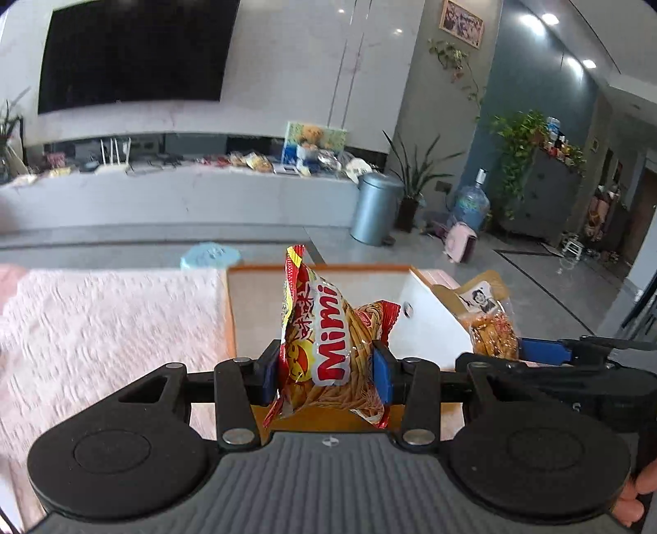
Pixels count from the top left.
**Which is farther away in this picture, the spot at (341, 63) or the spot at (445, 146)?**
The spot at (445, 146)

**i need the depth for the spot at (250, 350)
In metres, please.**
0.41 meters

**How far does the spot at (341, 63) sit from the spot at (487, 172) (metres)?**
1.58 meters

**What's the distance to the spot at (529, 177) from the camera position (metres)?**
2.21 meters

**How far is the spot at (529, 177) away from the spot at (578, 251) (metres)?**
1.61 meters

**How far from the spot at (250, 350) is the spot at (445, 146) (metres)?**
2.29 meters

**What's nearer the camera in this picture, the spot at (344, 441) or the spot at (487, 172)?**
The spot at (344, 441)

